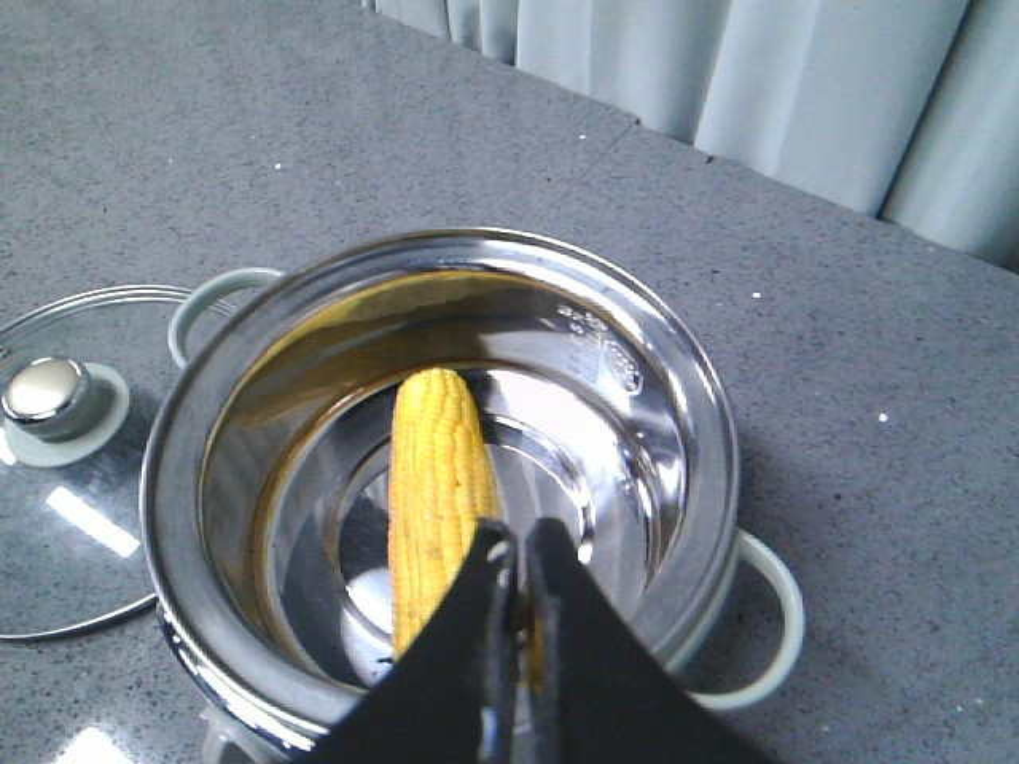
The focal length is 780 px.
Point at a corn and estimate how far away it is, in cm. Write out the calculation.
Location: (440, 470)
Edges: (390, 512), (495, 512)
Apparent span = 495 − 390 = 105 px
Physical span ≈ 4.8 cm
Depth = focal length × physical span ÷ apparent span = 780 × 4.8 ÷ 105 = 35.7 cm
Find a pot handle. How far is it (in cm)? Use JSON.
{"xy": [239, 279], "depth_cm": 38.8}
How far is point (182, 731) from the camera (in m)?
0.380
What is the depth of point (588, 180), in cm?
60.9
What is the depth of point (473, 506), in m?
0.348
